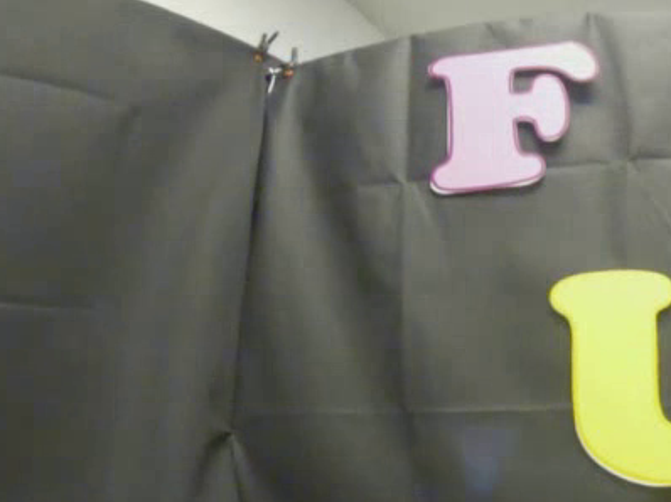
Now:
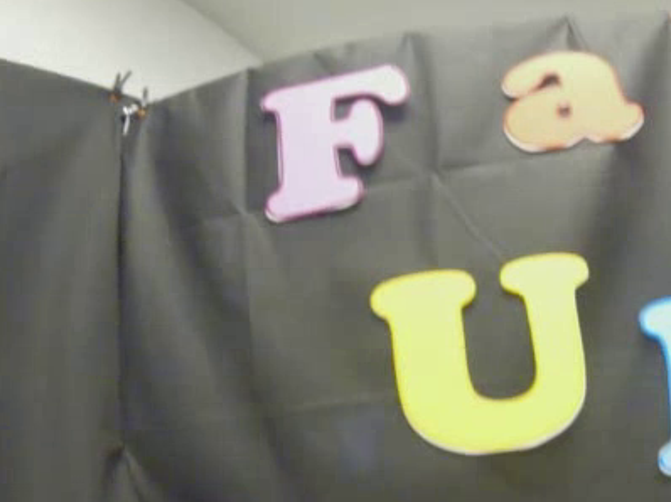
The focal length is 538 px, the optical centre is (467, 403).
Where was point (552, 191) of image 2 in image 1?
out of view
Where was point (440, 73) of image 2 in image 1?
[629, 57]
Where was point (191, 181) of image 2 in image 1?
[344, 144]
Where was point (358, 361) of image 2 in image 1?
[523, 363]
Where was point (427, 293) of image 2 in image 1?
[617, 294]
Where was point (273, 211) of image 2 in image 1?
[440, 183]
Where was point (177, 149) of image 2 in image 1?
[330, 109]
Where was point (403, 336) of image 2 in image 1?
[585, 339]
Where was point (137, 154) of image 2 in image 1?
[283, 112]
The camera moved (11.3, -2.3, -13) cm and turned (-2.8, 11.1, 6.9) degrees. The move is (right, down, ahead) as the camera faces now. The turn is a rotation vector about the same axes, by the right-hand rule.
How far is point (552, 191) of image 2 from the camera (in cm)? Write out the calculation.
In image 1: out of view, so can't triangulate
Depth ≈ 82.8 cm
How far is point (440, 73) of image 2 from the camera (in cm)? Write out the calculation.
In image 1: (629, 57)
Lens distortion: too large to triangulate
Depth ≈ 82.8 cm
